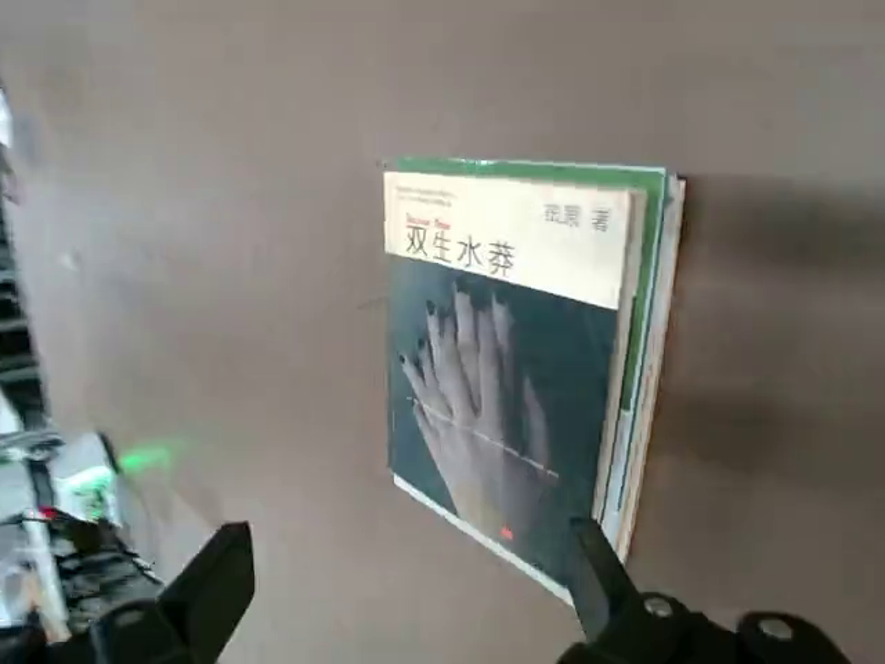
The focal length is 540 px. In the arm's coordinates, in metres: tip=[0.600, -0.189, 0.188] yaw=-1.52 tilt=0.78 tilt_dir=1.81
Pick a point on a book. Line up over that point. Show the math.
Book: pixel (519, 360)
Where the gripper would land: (639, 392)
Error right in the image ≈ -0.059 m
Error up in the image ≈ 0.008 m
Image right, in the arm's axes = (cos(yaw), sin(yaw)) = (cos(-1.52), sin(-1.52)) = (0.051, -0.999)
Image up, in the arm's axes = (-sin(yaw), cos(yaw)) = (0.999, 0.051)
Move = error right × image right + error up × image up = -0.059 × (0.051, -0.999) + 0.008 × (0.999, 0.051) = (0.005, 0.059) m
Goal = tip + move = (0.600, -0.189) + (0.005, 0.059) = (0.605, -0.130) m
Length of the move = √(0.005² + 0.059²) = 0.059 m
Lined up before moving (within 0.02 m)? 0.059 ≥ 0.02, so no
